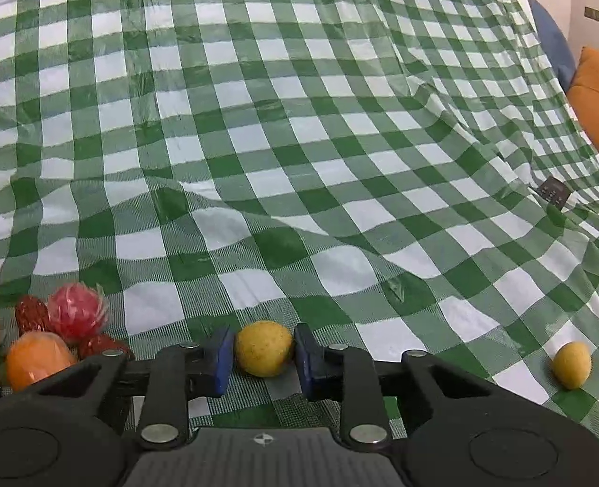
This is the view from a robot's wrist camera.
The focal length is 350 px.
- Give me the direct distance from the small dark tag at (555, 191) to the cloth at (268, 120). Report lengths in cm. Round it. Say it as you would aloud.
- Thirty-nine centimetres
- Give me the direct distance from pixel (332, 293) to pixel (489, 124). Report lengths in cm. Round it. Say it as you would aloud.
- Forty centimetres
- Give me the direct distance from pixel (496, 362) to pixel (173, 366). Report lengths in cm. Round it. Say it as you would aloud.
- Seventeen centimetres
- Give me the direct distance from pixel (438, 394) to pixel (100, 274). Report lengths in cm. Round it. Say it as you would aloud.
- Nineteen centimetres
